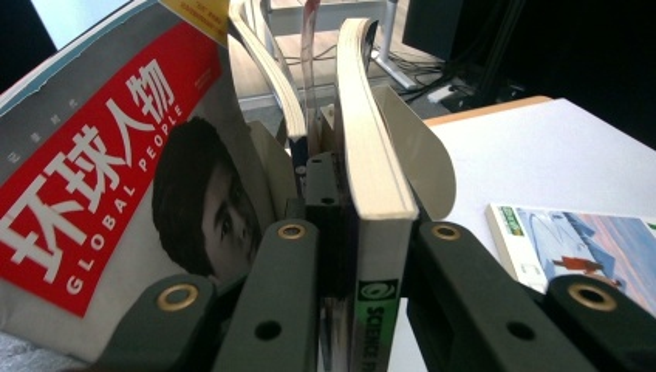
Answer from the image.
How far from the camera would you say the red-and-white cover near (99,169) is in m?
0.146
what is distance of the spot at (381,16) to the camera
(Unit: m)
2.038
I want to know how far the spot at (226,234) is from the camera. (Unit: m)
0.245
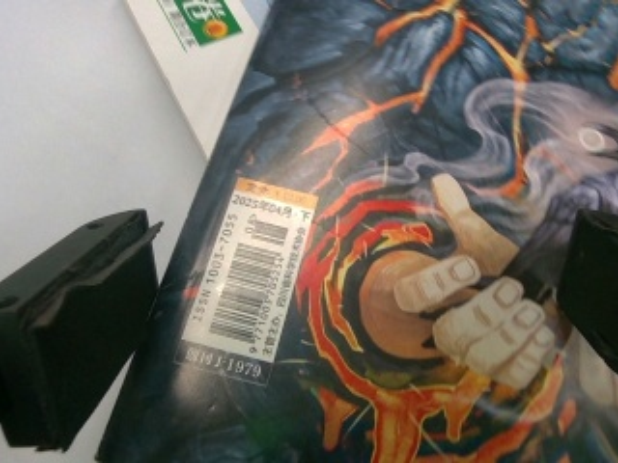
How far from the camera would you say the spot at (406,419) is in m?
0.085
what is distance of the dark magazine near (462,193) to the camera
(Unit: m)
0.099
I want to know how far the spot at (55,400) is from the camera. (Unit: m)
0.063
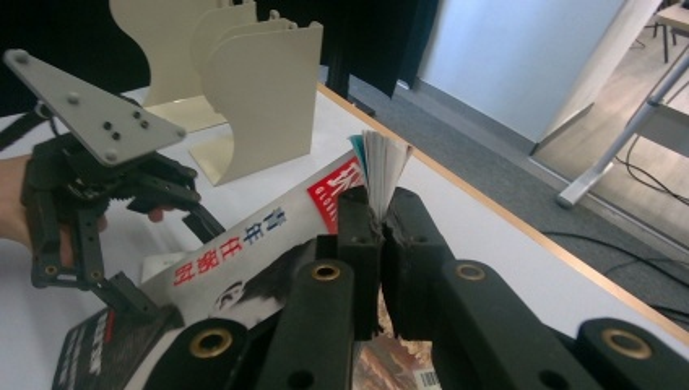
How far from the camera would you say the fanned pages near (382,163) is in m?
0.102
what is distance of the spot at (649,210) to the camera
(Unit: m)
1.573
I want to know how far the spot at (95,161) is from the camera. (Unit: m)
0.226
